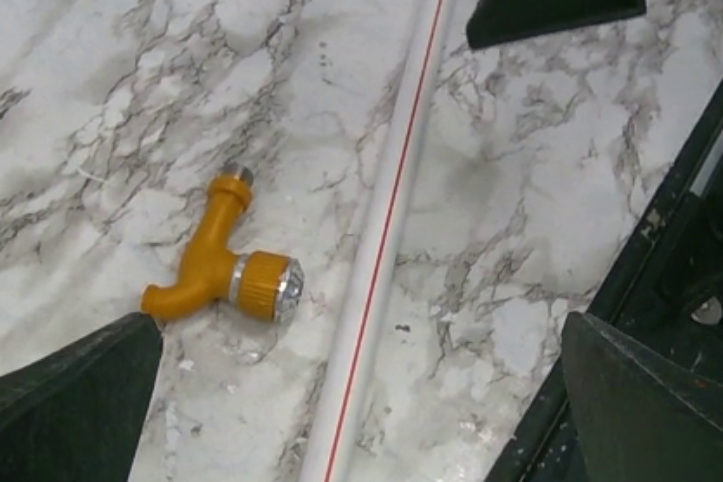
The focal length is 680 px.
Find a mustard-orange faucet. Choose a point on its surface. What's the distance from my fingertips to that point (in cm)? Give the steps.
Where the fingertips would meet: at (359, 328), depth ≈ 14.9 cm
Mustard-orange faucet: at (259, 281), depth ≈ 37.9 cm
Forward = object depth - fingertip depth = 37.9 - 14.9 = 23.0 cm
Right of the fingertips ≈ -6.6 cm
Down from the fingertips ≈ 0.3 cm
Distance = √(forward² + right² + down²) = √(23.0² + (-6.6)² + 0.3²) = 23.9 cm
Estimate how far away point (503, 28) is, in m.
0.314
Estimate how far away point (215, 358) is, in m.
0.388
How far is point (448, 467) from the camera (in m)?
0.396
